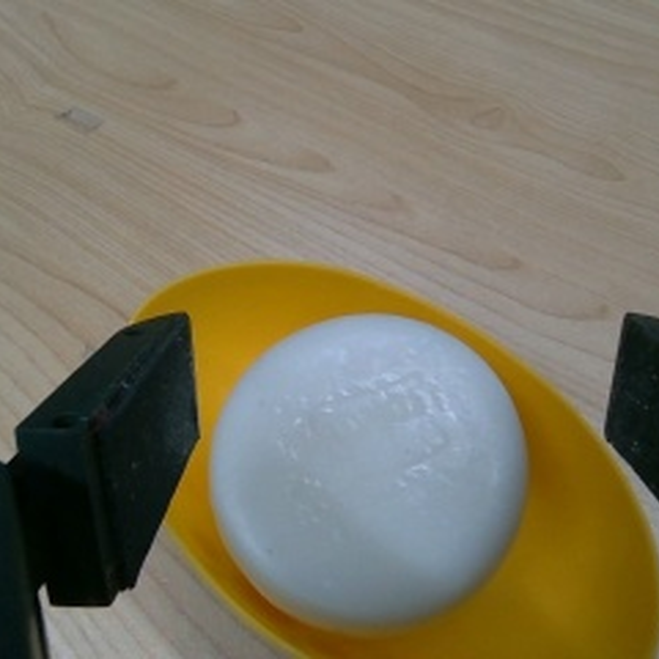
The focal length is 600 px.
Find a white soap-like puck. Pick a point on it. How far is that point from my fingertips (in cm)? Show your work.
Where the fingertips would meet: at (400, 364), depth: about 11.2 cm
White soap-like puck: at (369, 473), depth: about 11.2 cm
Forward = object depth - fingertip depth = 11.2 - 11.2 = 0.0 cm
Right of the fingertips: about -0.6 cm
Down from the fingertips: about 2.0 cm
Total distance = sqrt(forward^2 + right^2 + down^2) = sqrt(0.0^2 + (-0.6)^2 + 2.0^2) = 2.1 cm
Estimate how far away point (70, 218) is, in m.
0.233
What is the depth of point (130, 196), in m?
0.236
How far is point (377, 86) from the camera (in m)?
0.257
